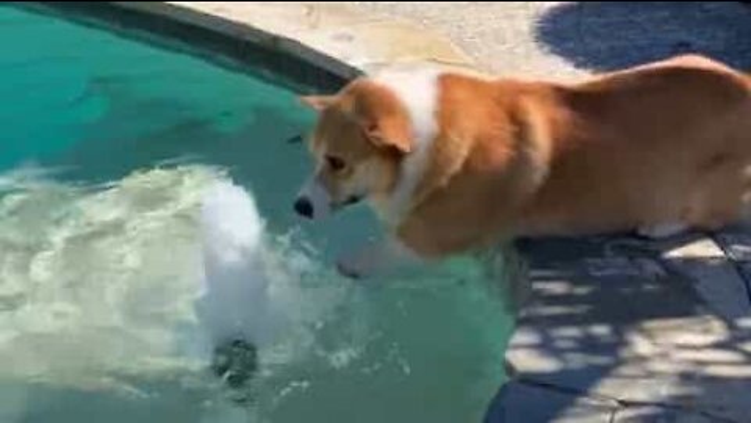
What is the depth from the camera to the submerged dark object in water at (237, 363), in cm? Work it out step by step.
Opposite edges: (234, 339), (234, 388)
Actual span across the view ≈ 14.8 cm
Span in pixels = 388 - 339 = 49 px
Focal length ≈ 1600 px
Depth = focal length * actual span / span in pixels = 1600 * 14.8 / 49 = 483.3 cm
